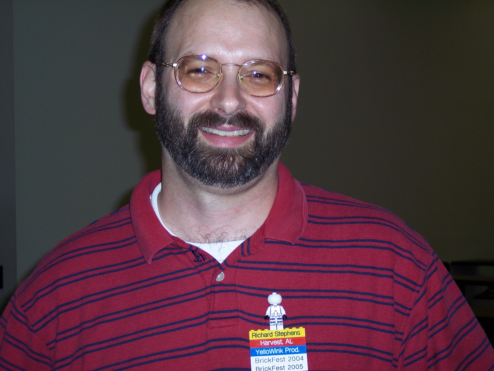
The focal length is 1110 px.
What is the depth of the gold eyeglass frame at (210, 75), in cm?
133.7
